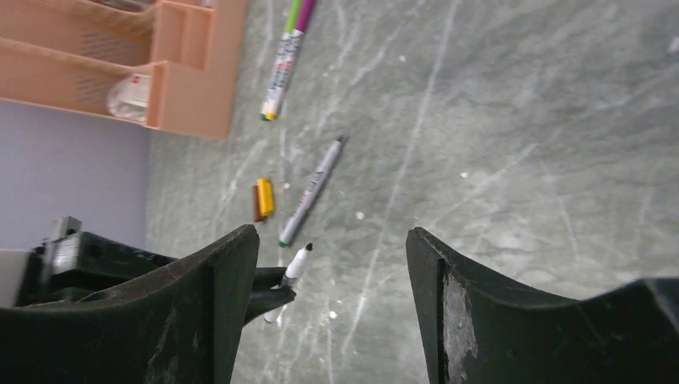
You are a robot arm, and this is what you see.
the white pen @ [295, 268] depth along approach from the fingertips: 0.020 m
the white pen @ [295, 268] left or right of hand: left
